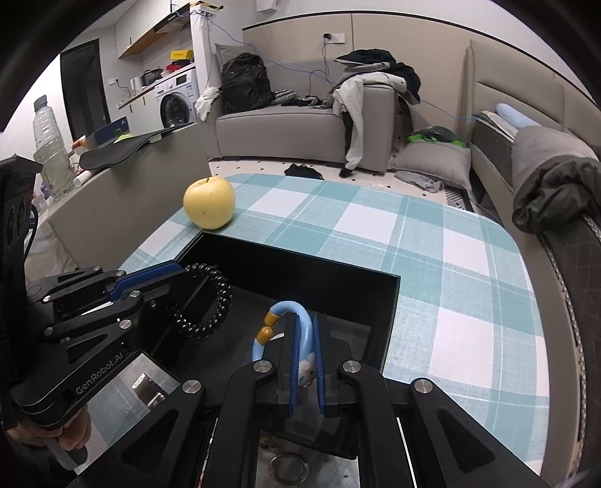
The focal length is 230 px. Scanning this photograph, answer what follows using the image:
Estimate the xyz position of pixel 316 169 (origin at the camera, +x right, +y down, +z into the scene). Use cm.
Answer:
(5.5, -53.0, 127.1)

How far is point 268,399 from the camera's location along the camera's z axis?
0.209 feet

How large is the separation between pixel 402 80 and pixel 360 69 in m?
0.240

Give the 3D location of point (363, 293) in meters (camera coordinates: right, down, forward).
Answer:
(0.042, 0.025, 0.170)

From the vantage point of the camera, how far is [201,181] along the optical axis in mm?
291

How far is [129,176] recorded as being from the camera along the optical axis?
293mm

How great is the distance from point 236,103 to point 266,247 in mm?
1551

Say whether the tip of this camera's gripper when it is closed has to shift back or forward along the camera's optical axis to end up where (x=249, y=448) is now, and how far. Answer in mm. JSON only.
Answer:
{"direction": "back", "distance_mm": 89}

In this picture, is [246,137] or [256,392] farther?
[246,137]

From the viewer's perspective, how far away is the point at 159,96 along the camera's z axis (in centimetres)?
145.1

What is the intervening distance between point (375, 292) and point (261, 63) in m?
1.721

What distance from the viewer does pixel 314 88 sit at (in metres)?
1.363

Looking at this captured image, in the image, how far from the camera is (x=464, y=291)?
218 mm

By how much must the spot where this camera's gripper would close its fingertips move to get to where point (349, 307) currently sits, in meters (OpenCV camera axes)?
(0.034, 0.003, 0.059)

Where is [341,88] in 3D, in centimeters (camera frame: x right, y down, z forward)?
(16.7, -84.0, 89.4)

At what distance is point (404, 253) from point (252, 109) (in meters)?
1.493

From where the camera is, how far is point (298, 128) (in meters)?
1.156

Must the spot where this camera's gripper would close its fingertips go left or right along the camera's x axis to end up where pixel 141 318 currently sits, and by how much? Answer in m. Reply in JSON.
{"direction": "left", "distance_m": 0.090}

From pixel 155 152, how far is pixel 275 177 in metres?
0.245

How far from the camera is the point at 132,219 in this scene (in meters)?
0.327

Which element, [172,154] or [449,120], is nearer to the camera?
[172,154]

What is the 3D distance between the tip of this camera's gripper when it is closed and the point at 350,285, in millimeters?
53

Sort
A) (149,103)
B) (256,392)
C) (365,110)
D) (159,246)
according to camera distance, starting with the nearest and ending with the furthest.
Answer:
(256,392) → (159,246) → (365,110) → (149,103)

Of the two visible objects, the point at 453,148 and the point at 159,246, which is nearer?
the point at 159,246

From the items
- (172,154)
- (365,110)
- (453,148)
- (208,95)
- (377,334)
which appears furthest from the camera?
(208,95)

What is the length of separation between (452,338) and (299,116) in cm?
127.0

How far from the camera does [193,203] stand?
0.897 feet
